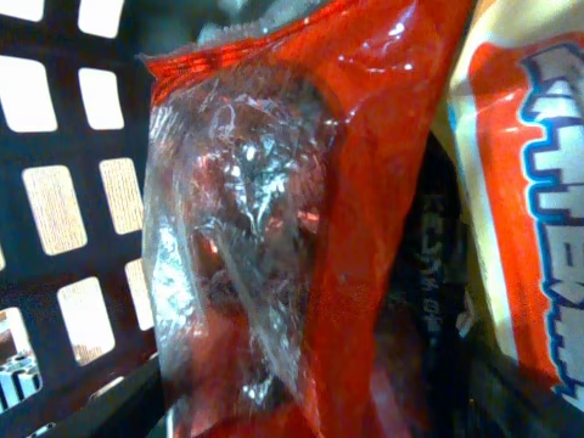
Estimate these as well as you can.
(1) What 3D move, in the hand's own frame, puts the fingertips on the red snack packet at 295,108 in cm? No need to be exact.
Solution: 1cm to the left, 6cm up and 0cm forward in the hand's frame.
